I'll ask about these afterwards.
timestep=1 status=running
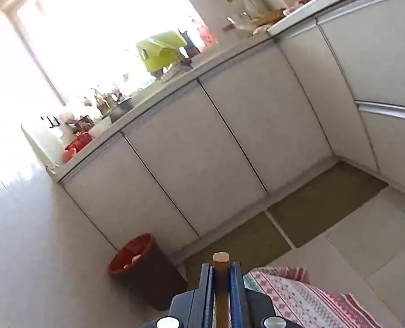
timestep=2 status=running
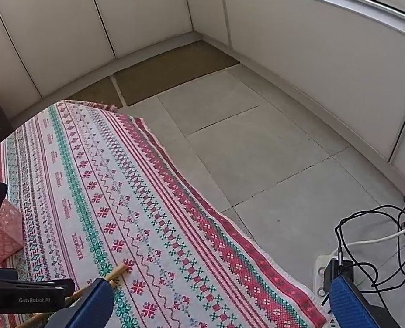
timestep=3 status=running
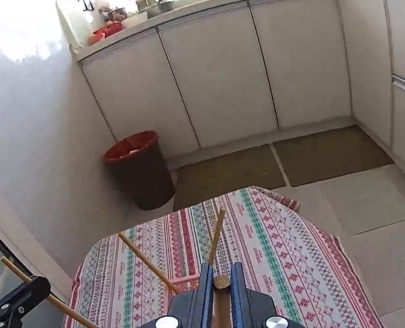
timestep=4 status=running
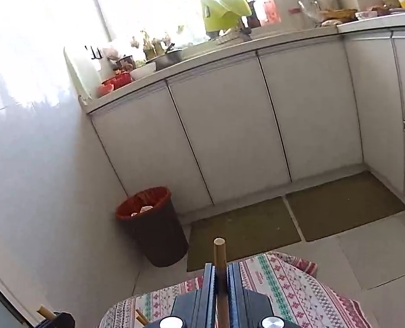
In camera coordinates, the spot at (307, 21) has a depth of 134.2 cm.
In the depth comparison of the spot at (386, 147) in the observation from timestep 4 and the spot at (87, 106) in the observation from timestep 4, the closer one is the spot at (386, 147) in the observation from timestep 4.
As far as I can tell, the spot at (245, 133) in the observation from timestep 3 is 132.1 cm from the camera.
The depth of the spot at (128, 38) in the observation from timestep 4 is 159.9 cm.
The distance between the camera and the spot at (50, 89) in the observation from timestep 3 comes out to 88.1 cm.
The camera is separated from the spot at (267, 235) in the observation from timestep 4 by 110.2 cm.
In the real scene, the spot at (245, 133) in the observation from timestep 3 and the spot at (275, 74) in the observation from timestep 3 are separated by 33.0 cm, point to point.
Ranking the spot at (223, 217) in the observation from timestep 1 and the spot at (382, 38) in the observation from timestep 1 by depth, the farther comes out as the spot at (223, 217) in the observation from timestep 1.
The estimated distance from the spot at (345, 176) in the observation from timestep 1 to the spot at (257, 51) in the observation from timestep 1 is 71.9 cm.
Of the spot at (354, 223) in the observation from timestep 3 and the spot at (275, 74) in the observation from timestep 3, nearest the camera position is the spot at (354, 223) in the observation from timestep 3.
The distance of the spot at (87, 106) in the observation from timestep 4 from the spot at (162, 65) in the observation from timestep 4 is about 46.7 cm.
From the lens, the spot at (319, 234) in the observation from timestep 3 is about 48.9 cm away.
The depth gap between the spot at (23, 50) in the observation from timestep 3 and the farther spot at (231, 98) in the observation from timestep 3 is 47.8 cm.
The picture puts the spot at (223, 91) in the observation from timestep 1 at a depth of 115.3 cm.
